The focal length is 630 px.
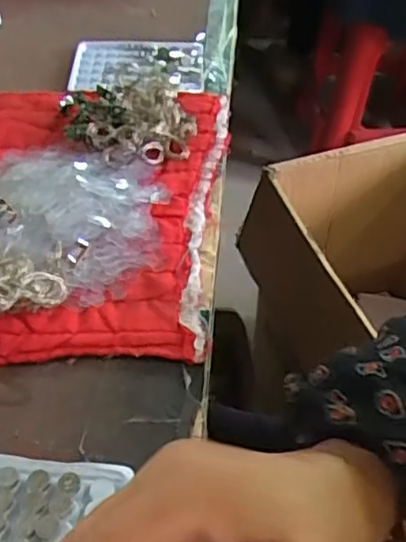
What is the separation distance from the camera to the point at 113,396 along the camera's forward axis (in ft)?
1.280

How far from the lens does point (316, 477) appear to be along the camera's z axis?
0.222 metres

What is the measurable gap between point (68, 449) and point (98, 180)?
0.717ft

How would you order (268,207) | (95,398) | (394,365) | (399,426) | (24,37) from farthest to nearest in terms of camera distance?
(268,207) > (24,37) > (95,398) > (394,365) > (399,426)

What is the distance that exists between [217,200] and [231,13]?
1.093 feet

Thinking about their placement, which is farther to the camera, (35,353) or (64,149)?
(64,149)

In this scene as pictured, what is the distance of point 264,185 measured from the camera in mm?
892

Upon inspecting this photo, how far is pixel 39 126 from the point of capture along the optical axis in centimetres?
57.1

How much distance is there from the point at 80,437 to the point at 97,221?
170mm

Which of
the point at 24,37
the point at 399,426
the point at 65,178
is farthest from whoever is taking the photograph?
the point at 24,37

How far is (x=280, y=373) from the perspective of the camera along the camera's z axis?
0.996m

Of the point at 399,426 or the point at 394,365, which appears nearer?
the point at 399,426

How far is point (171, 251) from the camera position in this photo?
467 millimetres

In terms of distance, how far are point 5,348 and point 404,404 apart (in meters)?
0.260

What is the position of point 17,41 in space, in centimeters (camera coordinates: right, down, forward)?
(-19.7, -24.4, 68.3)

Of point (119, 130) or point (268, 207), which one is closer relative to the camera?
point (119, 130)

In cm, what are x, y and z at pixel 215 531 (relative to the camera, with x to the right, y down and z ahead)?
(0.4, 8.4, 19.9)

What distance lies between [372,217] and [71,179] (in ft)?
2.183

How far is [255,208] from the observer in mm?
921

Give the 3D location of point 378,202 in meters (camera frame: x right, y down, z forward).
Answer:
(0.283, -0.109, 1.010)

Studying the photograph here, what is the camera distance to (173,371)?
0.400 metres

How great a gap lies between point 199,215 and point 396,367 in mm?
257

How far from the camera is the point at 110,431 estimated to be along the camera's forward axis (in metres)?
0.376
